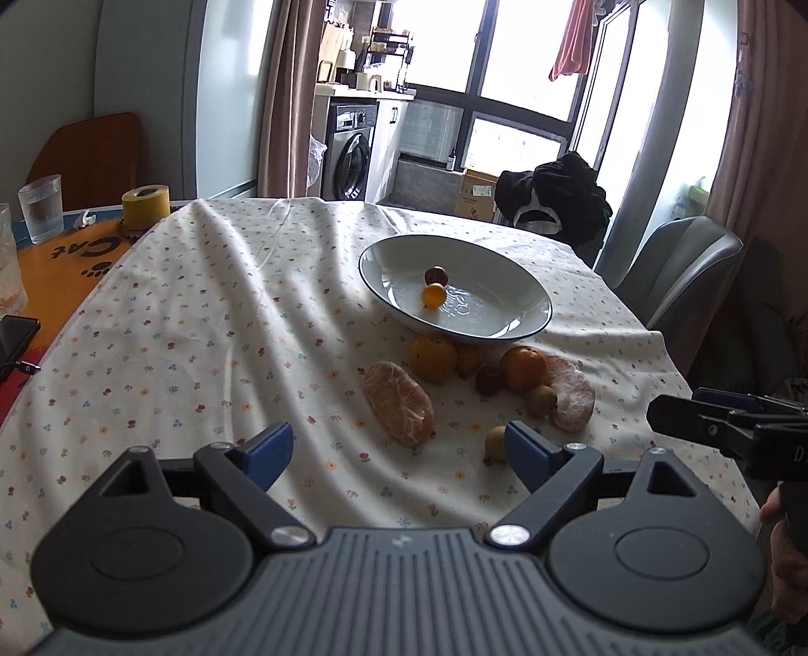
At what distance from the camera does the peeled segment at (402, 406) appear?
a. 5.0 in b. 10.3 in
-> b
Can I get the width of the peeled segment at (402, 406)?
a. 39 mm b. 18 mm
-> a
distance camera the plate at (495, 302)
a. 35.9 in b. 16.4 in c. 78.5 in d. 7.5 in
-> b
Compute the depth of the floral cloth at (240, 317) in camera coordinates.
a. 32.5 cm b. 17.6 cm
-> a
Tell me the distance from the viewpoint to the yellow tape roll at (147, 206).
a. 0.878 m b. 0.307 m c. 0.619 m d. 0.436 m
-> d
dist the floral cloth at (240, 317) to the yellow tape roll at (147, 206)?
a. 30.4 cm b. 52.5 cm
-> a
